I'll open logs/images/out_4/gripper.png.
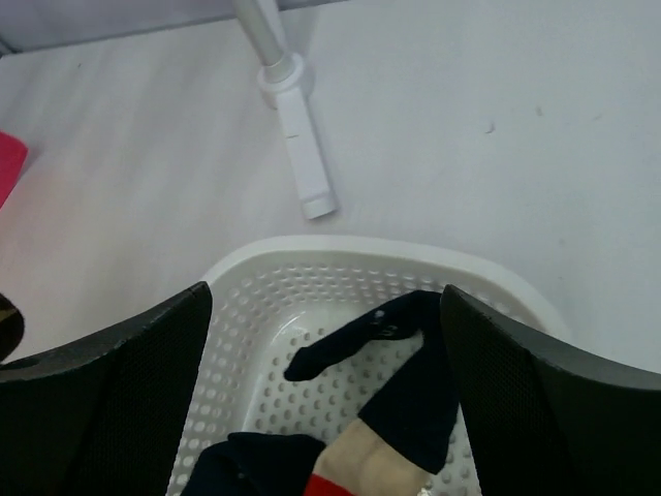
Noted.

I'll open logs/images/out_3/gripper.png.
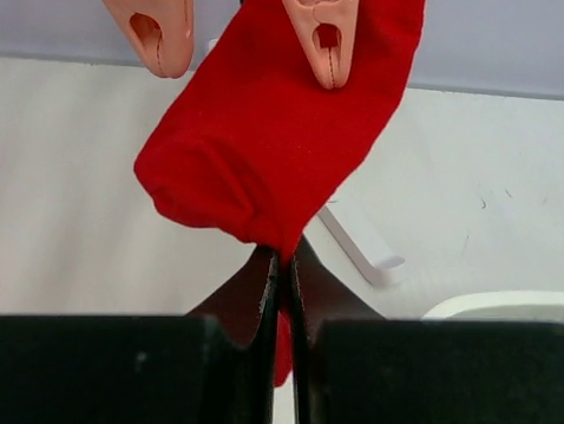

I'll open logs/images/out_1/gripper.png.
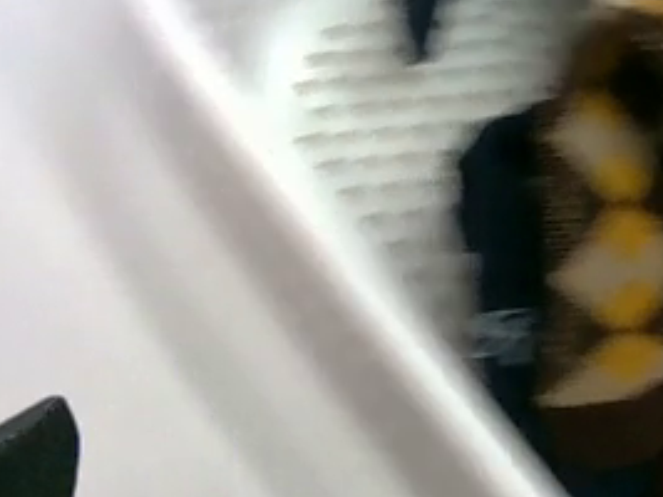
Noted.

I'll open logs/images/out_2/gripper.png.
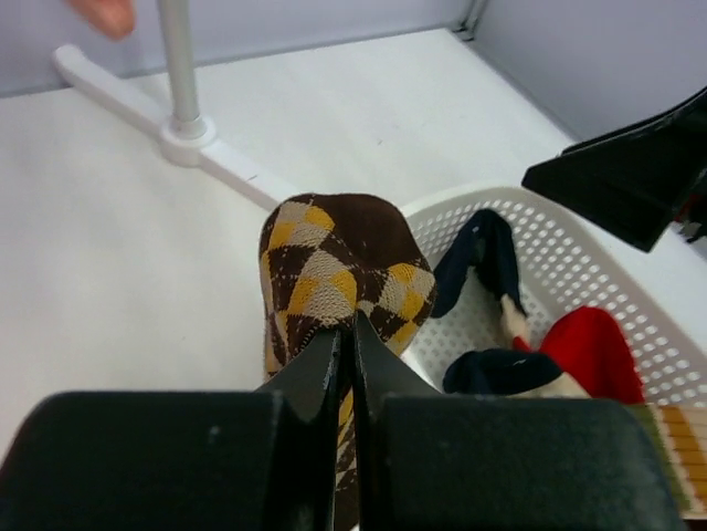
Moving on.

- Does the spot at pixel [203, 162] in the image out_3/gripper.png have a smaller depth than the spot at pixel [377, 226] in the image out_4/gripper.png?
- yes
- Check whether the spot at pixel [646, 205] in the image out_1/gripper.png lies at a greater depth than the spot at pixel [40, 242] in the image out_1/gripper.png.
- no
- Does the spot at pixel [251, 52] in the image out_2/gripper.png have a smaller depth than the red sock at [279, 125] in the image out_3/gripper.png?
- no
